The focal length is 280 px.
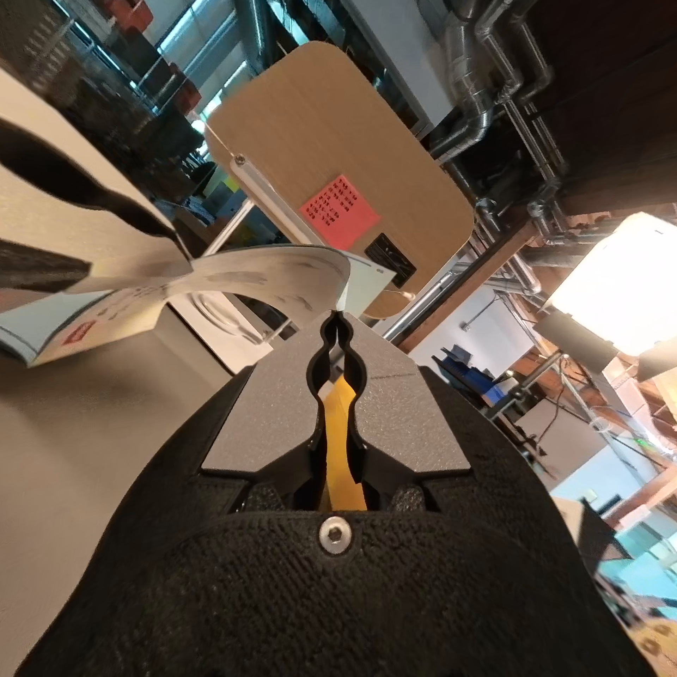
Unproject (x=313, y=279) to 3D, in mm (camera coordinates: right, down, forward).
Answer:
(-14, -32, 155)

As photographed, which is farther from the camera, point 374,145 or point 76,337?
point 374,145

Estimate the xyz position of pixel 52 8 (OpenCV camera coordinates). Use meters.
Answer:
(-2.261, -2.613, 2.248)

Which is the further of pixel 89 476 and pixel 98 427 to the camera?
pixel 98 427

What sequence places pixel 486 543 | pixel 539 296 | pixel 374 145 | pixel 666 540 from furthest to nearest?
1. pixel 666 540
2. pixel 539 296
3. pixel 374 145
4. pixel 486 543

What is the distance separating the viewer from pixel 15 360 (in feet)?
0.469

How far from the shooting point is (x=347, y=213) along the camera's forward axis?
374mm

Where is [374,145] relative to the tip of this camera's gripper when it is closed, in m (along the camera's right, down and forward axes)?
(0.049, -0.249, 0.232)

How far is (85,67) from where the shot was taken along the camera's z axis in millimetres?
2778

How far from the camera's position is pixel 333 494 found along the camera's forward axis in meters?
0.271

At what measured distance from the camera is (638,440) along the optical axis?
476.7 cm

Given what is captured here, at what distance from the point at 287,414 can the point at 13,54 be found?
4.101 metres

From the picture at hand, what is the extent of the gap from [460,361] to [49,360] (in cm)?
252.0

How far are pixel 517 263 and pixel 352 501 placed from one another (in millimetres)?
3643

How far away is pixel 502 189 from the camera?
114.30 inches

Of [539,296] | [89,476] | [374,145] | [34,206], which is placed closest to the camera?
[34,206]

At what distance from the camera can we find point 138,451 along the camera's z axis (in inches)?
6.24

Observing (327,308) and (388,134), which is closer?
(327,308)

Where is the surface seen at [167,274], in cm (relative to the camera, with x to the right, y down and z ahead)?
(-7.1, -2.7, 11.8)

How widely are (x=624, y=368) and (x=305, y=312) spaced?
18.325 ft

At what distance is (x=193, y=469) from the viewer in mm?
65

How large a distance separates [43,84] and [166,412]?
162.83 inches

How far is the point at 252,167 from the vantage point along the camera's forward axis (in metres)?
0.329

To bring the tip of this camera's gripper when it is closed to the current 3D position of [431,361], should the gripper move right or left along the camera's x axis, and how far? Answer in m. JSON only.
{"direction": "right", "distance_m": 1.610}

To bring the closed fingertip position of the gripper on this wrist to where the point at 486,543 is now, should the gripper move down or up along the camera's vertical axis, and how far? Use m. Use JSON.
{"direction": "down", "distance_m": 0.049}

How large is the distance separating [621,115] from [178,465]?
3197 millimetres

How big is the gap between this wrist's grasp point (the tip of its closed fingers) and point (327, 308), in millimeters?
9
